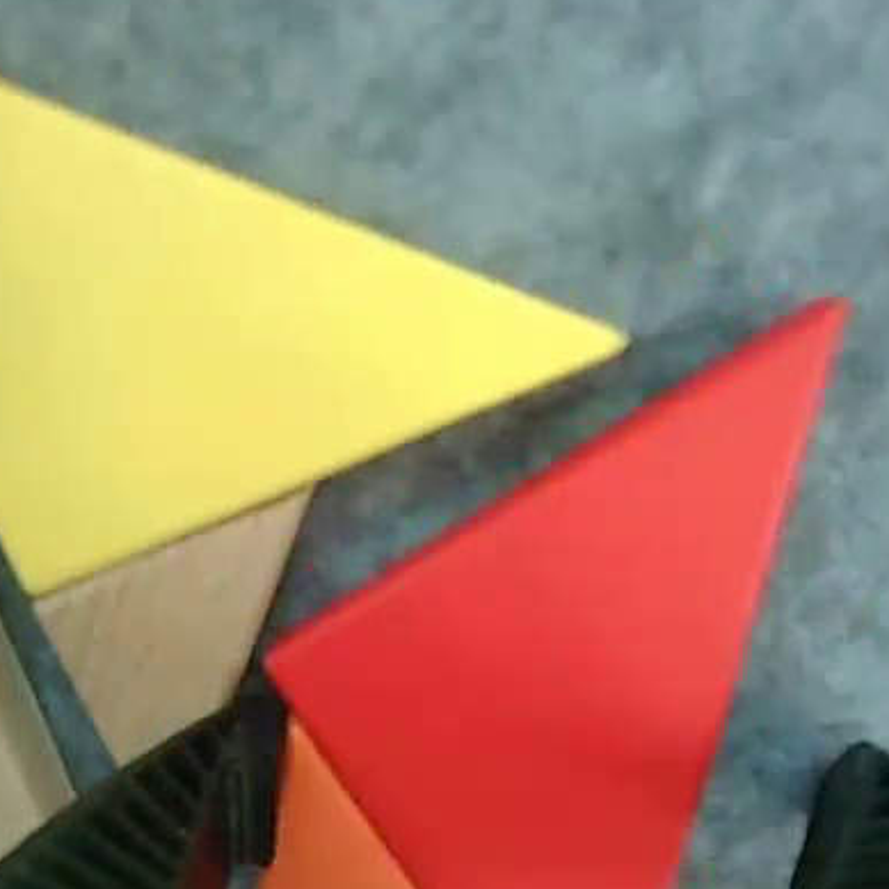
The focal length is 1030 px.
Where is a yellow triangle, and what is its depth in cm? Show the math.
Location: (154, 330)
Opposite edges: (11, 558), (176, 153)
Size in the image = √((176 - 11)² + (558 - 153)²) = 437 px
Actual size ≈ 4.6 cm
Depth = focal length × actual size / size in the image = 1030 × 4.6 / 437 = 10.8 cm
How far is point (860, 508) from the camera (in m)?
0.107
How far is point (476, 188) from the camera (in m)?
0.106
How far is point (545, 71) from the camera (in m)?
0.102
